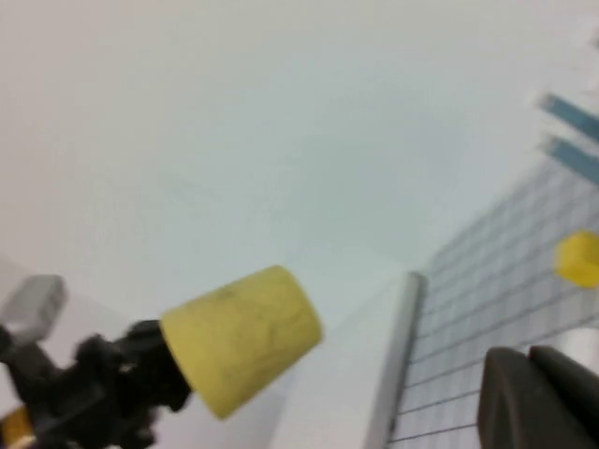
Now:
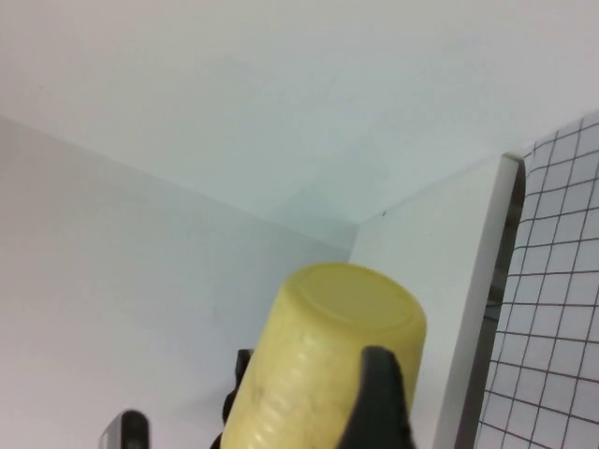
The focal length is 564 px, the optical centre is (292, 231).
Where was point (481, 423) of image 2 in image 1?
out of view
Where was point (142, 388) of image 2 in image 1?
out of view
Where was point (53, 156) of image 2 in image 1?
out of view
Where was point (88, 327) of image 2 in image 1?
out of view
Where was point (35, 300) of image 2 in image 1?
out of view
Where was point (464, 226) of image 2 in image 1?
[363, 320]
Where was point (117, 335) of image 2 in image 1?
out of view
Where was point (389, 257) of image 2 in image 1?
[306, 368]
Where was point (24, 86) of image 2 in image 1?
out of view
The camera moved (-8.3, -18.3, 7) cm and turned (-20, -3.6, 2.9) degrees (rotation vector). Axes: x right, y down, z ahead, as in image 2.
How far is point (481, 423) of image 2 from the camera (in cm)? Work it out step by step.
Match in image 1: out of view, so can't triangulate
Depth by eye ≈ 68.9 cm
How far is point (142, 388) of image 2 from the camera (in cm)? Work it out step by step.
Match in image 1: out of view, so can't triangulate
Depth by eye ≈ 127.0 cm
